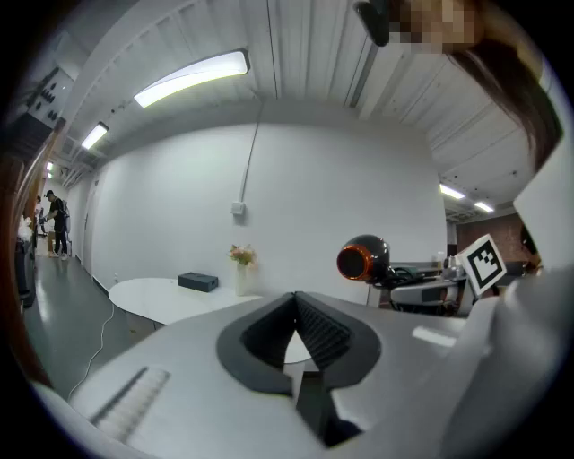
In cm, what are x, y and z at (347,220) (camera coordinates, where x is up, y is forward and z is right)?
(5.5, 90.6, 42.0)

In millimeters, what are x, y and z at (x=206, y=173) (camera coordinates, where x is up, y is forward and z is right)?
(465, 1004, -692)

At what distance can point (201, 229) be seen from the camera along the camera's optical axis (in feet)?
3.083

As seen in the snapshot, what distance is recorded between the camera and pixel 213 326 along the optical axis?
0.050m

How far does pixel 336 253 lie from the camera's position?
878mm

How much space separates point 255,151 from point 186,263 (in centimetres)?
106.8

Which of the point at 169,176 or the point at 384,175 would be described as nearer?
the point at 384,175

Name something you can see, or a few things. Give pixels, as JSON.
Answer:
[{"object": "dryer", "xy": [363, 259]}]

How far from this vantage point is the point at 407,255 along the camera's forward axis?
2.774ft

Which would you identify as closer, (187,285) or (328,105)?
(187,285)

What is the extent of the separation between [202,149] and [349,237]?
1.489 meters

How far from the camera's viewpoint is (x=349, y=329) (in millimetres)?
50

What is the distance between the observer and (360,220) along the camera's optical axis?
2.958 ft

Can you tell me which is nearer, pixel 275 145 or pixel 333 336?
pixel 333 336

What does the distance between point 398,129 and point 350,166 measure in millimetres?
899

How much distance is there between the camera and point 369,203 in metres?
0.915

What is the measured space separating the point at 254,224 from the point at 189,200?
629mm

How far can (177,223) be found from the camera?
95.6 cm
